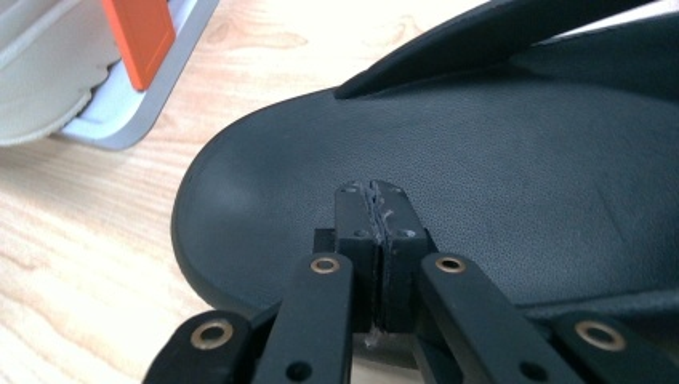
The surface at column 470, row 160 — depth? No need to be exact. The surface at column 470, row 160 sits 11 cm from the camera.
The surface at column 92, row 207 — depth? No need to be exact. The surface at column 92, row 207 sits 18 cm from the camera.
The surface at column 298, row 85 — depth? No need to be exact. The surface at column 298, row 85 sits 17 cm from the camera.
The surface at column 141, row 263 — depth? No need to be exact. The surface at column 141, row 263 sits 16 cm from the camera.
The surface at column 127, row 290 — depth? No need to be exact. The surface at column 127, row 290 sits 16 cm from the camera.
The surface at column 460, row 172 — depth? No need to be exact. The surface at column 460, row 172 sits 11 cm from the camera.
